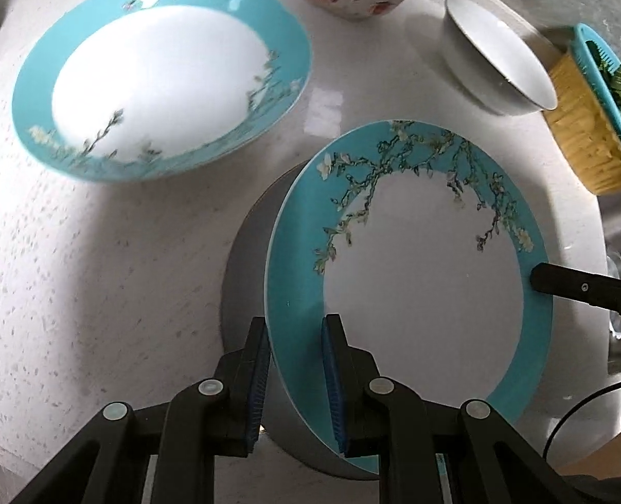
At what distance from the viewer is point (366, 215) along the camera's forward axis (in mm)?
147

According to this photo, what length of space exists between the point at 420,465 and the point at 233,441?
4.0 centimetres

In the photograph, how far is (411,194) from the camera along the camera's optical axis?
6.21 inches

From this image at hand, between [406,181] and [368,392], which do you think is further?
[406,181]

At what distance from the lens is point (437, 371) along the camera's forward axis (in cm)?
14.7

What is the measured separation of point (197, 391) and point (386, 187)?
0.405 feet

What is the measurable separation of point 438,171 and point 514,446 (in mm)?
143

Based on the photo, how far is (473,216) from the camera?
0.555 ft

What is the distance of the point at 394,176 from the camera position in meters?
0.152

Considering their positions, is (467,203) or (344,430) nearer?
(344,430)

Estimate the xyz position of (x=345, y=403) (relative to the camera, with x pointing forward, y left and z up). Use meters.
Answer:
(0.072, -0.009, -0.038)

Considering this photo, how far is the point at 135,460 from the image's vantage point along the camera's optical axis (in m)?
0.053

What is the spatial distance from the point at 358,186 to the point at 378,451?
11.1cm

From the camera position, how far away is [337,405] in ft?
0.245

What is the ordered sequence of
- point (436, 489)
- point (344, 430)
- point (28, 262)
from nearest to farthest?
point (436, 489)
point (344, 430)
point (28, 262)

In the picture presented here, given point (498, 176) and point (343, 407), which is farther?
point (498, 176)

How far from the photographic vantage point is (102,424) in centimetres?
5.2

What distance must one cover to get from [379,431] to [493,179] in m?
0.165

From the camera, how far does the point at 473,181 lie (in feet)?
0.547

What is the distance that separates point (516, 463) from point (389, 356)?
9.3 cm

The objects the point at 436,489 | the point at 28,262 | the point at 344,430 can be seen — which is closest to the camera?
the point at 436,489

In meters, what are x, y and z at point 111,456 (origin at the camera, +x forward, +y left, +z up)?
(0.045, 0.040, -0.042)

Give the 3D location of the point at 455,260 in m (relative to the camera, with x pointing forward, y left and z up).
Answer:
(0.162, -0.080, -0.005)
